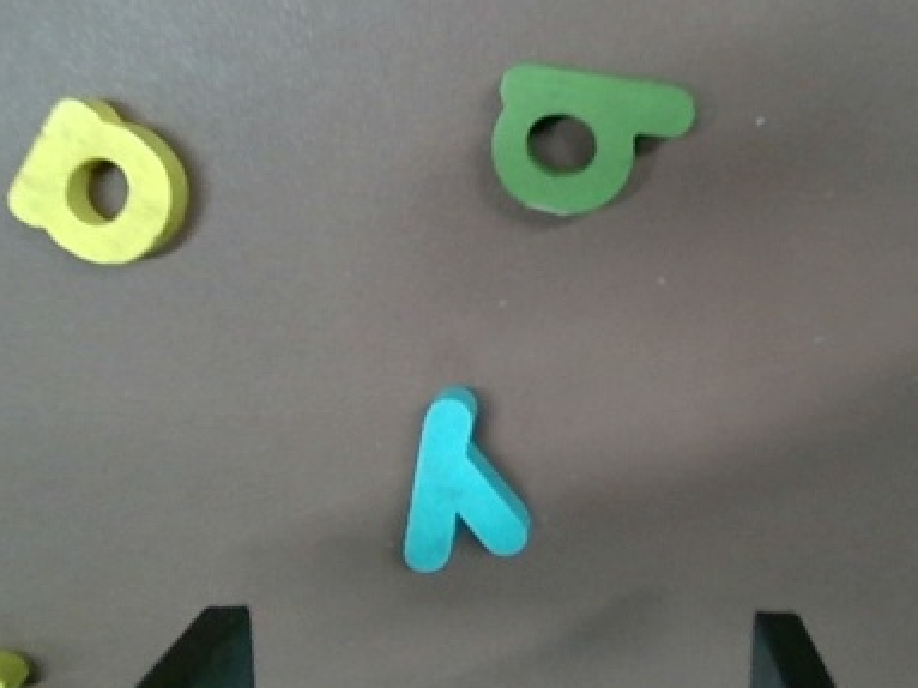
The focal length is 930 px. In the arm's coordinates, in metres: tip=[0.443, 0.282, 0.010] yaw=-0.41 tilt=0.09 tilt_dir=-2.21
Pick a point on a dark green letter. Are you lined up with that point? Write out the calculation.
Dark green letter: pixel (578, 137)
Spot straight below the gripper: (517, 588)
Gap right in the image ≈ 0.014 m
Gap up in the image ≈ 0.087 m
Image right, in the arm's axes = (cos(yaw), sin(yaw)) = (cos(-0.41), sin(-0.41)) = (0.917, -0.399)
Image up, in the arm's axes = (-sin(yaw), cos(yaw)) = (0.399, 0.917)
Move = gap right · image right + gap up · image up = 0.014 · (0.917, -0.399) + 0.087 · (0.399, 0.917) = (0.048, 0.074) m
Target = tip + move = (0.443, 0.282) + (0.048, 0.074) = (0.491, 0.356) m
Length of the move = √(0.048² + 0.074²) = 0.088 m
Lined up (within 0.02 m)? 0.088 ≥ 0.02, so no
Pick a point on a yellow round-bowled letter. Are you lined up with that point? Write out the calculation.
Yellow round-bowled letter: pixel (99, 180)
Spot straight below the gripper: (517, 588)
Gap right in the image ≈ -0.071 m
Gap up in the image ≈ 0.081 m
Image right, in the arm's axes = (cos(yaw), sin(yaw)) = (cos(-0.41), sin(-0.41)) = (0.917, -0.399)
Image up, in the arm's axes = (-sin(yaw), cos(yaw)) = (0.399, 0.917)
Move = gap right · image right + gap up · image up = -0.071 · (0.917, -0.399) + 0.081 · (0.399, 0.917) = (-0.033, 0.103) m
Target = tip + move = (0.443, 0.282) + (-0.033, 0.103) = (0.410, 0.385) m
Length of the move = √((-0.033)² + 0.103²) = 0.108 m
Lined up (within 0.02 m)? 0.108 ≥ 0.02, so no
